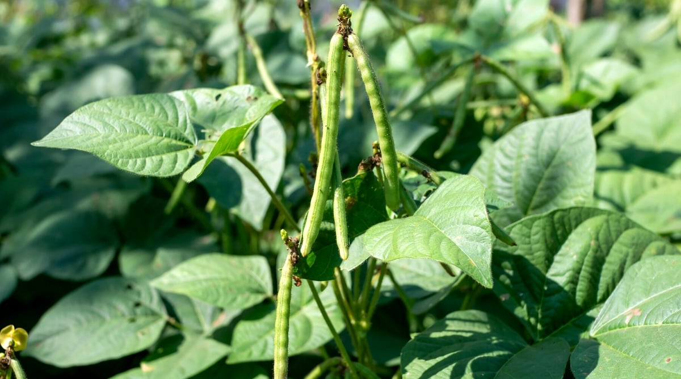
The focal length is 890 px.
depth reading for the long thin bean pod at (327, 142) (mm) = 489
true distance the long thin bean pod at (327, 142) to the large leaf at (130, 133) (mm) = 128
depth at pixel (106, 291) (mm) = 729
